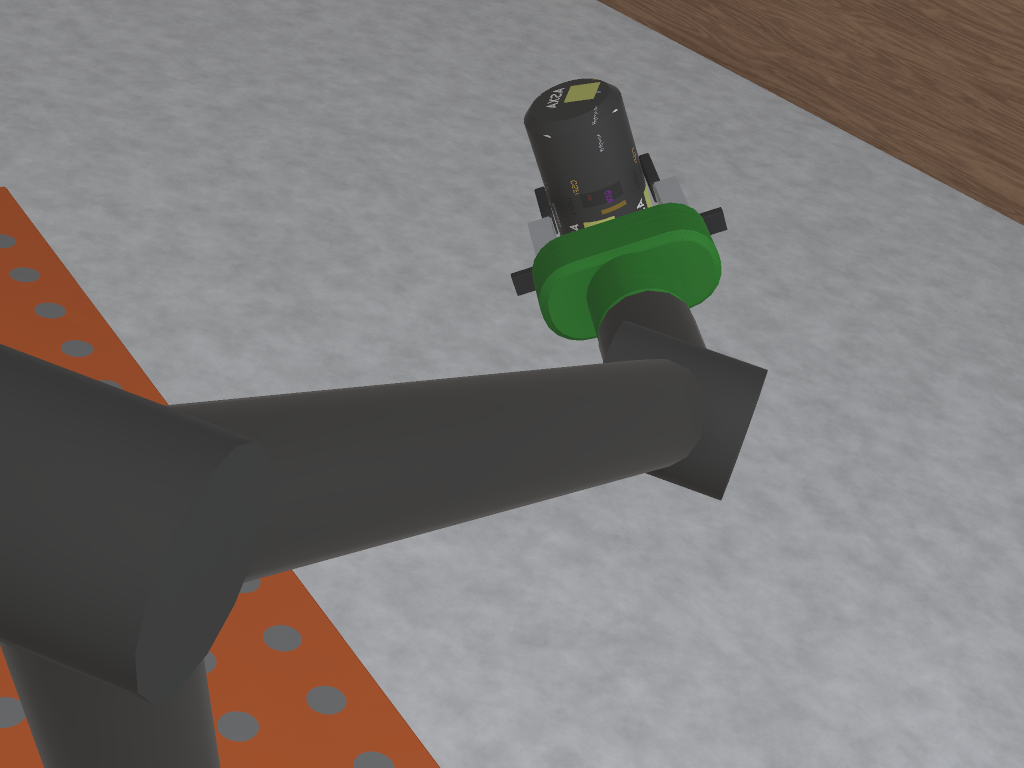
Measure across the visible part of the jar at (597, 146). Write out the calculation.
Actual size ≈ 6.0 cm
Edge pixels: (538, 166), (632, 136)
Size in pixels = √((632 − 538)² + (166 − 136)²) = 99 px
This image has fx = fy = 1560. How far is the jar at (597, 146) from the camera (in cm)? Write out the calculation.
Distance from the camera = focal length × actual size ÷ size in pixels = 1560 × 6.0 ÷ 99 = 94.5 cm
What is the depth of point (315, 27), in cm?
399.9
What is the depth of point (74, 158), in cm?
308.9
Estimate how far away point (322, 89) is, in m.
3.66
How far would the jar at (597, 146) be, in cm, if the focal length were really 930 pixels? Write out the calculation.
Distance from the camera = focal length × actual size ÷ size in pixels = 930 × 6.0 ÷ 99 = 56.4 cm
